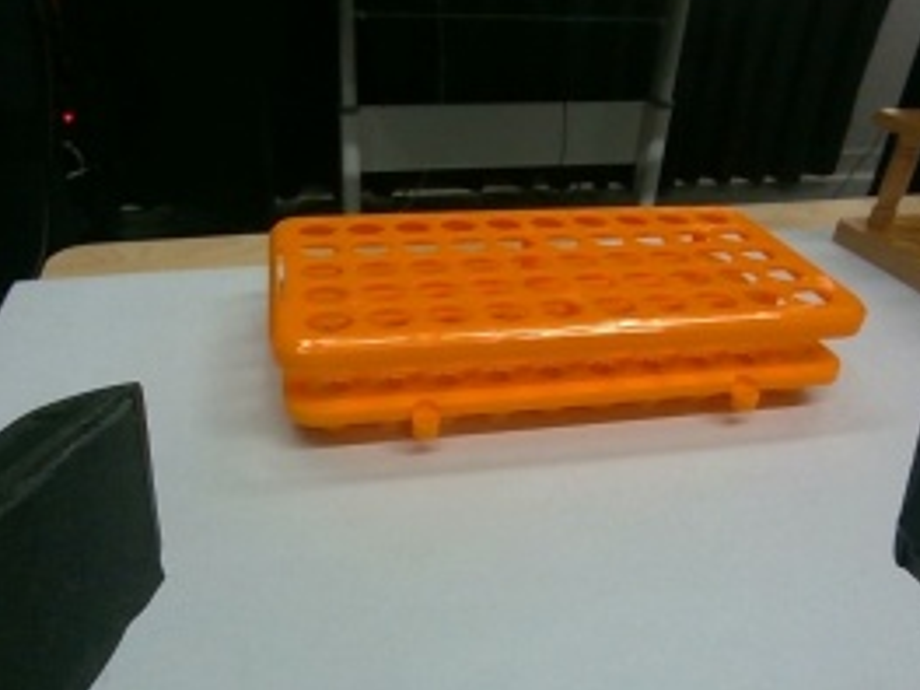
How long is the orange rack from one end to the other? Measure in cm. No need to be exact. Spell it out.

twenty-four centimetres

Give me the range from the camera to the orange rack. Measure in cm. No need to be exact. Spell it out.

twenty-nine centimetres

